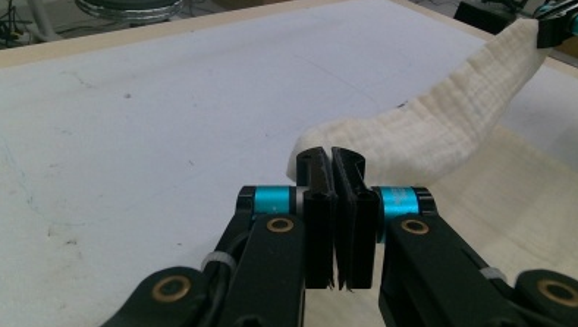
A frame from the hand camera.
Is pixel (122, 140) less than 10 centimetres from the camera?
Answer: No
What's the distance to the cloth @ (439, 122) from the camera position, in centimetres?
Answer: 20.0 centimetres from the camera.
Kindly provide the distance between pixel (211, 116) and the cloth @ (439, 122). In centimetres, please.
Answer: My estimate is 17.9 centimetres.
